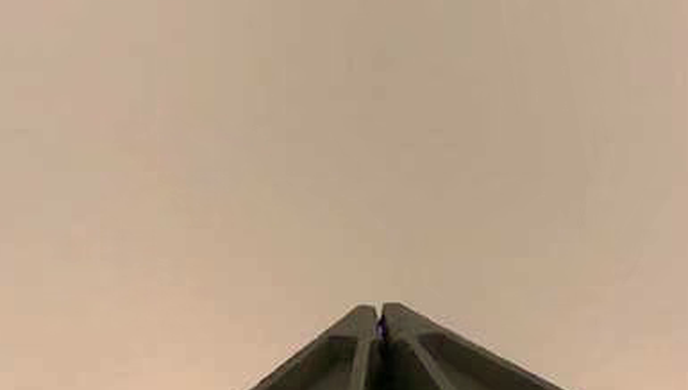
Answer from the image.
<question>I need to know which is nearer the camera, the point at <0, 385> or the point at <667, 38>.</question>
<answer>the point at <667, 38></answer>
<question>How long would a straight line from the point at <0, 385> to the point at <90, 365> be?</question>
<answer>9.0 centimeters</answer>
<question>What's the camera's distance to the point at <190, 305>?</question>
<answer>63.4 centimeters</answer>
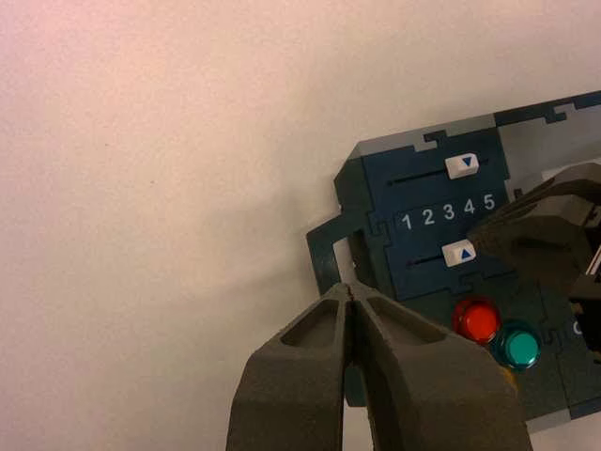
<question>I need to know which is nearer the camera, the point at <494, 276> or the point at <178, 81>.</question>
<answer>the point at <494, 276></answer>
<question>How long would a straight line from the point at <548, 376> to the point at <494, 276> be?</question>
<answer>7.9 centimeters</answer>
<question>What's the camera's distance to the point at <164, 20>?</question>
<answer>36.1 centimeters</answer>
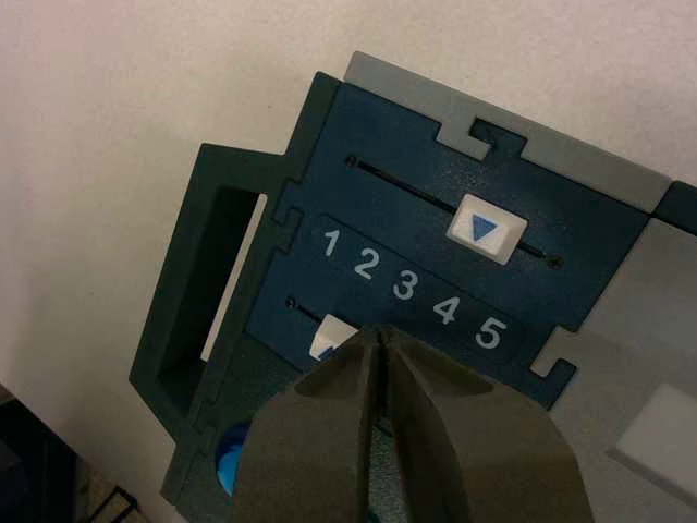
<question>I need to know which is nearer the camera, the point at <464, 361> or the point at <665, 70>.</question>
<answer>the point at <464, 361></answer>
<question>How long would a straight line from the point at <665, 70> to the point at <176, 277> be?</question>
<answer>21.6 centimeters</answer>
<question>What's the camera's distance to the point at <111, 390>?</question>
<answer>35.2 centimeters</answer>
